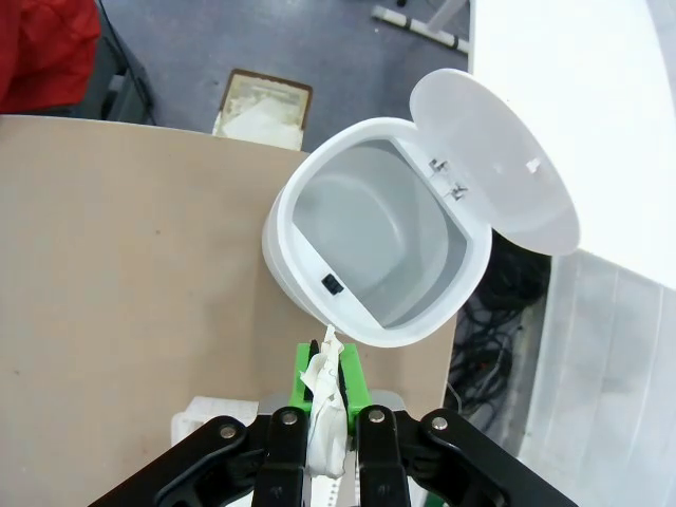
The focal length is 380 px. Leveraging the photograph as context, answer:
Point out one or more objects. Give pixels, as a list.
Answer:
- white bin (380, 248)

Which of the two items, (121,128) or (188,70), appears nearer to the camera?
(121,128)

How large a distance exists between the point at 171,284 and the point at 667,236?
0.801 meters

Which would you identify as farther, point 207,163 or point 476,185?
point 207,163

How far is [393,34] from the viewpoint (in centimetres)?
135.9

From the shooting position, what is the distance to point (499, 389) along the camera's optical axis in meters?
1.418

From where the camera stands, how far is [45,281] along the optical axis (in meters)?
0.286

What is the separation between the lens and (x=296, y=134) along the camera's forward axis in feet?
3.484

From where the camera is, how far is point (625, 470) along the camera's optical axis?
87.5 cm

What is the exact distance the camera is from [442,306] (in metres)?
0.240

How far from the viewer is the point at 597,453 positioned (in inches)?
39.66

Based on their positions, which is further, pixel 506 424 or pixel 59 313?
pixel 506 424

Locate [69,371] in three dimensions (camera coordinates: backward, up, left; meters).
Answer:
(-0.290, -0.102, 0.254)

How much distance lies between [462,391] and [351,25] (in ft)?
4.883

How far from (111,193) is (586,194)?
58.5cm

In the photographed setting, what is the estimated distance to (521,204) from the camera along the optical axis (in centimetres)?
18.4

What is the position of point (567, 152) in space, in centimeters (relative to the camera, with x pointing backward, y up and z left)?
(-45.8, 15.5, -32.2)

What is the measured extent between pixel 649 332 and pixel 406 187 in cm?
116.5
